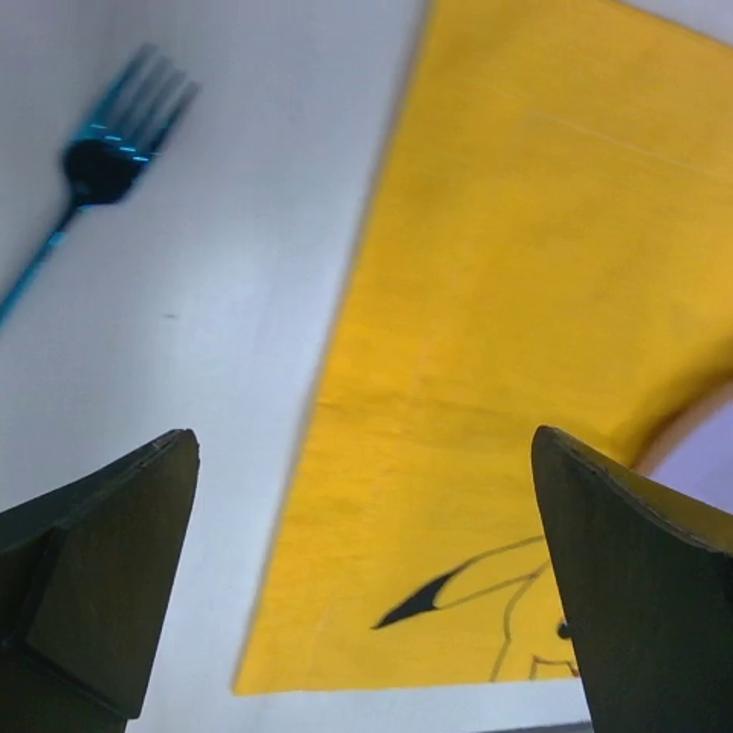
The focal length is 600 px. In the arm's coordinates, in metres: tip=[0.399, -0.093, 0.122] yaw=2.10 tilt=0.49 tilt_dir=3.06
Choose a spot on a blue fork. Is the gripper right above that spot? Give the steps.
Blue fork: pixel (12, 300)
Where the gripper would land: (290, 305)
Offset right in the picture ≈ -0.098 m
Offset up in the picture ≈ 0.013 m
Picture right, in the arm's axes = (cos(yaw), sin(yaw)) = (cos(2.10), sin(2.10)) = (-0.505, 0.863)
Picture up, in the arm's axes = (-sin(yaw), cos(yaw)) = (-0.863, -0.505)
Move = offset right × picture right + offset up × picture up = -0.098 × (-0.505, 0.863) + 0.013 × (-0.863, -0.505) = (0.038, -0.091) m
Target = tip + move = (0.399, -0.093) + (0.038, -0.091) = (0.437, -0.184) m
Distance to move = √(0.038² + (-0.091)²) = 0.099 m
Lined up (within 0.02 m)? 0.099 ≥ 0.02, so no
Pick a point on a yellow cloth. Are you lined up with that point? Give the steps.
Yellow cloth: pixel (552, 304)
Where the gripper would land: (290, 305)
Offset right in the picture ≈ 0.116 m
Offset up in the picture ≈ -0.011 m
Picture right, in the arm's axes = (cos(yaw), sin(yaw)) = (cos(2.10), sin(2.10)) = (-0.505, 0.863)
Picture up, in the arm's axes = (-sin(yaw), cos(yaw)) = (-0.863, -0.505)
Move = offset right × picture right + offset up × picture up = 0.116 × (-0.505, 0.863) + (-0.011) × (-0.863, -0.505) = (-0.049, 0.106) m
Target = tip + move = (0.399, -0.093) + (-0.049, 0.106) = (0.350, 0.013) m
Distance to move = √((-0.049)² + 0.106²) = 0.117 m
Lined up (within 0.02 m)? 0.117 ≥ 0.02, so no
